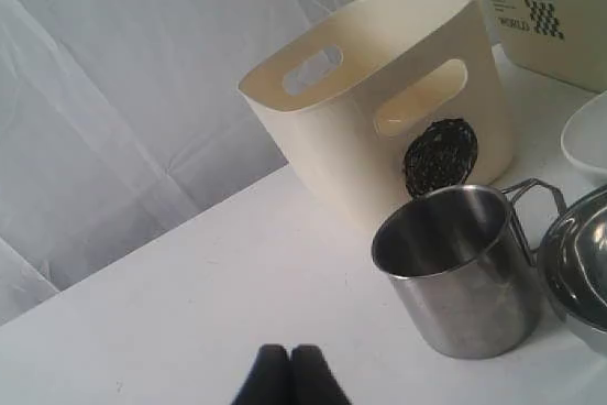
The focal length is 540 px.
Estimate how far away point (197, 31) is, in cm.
70.5
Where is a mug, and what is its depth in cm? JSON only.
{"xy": [462, 272], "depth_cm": 28.3}
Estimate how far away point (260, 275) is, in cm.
54.1
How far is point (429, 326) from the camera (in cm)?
32.8
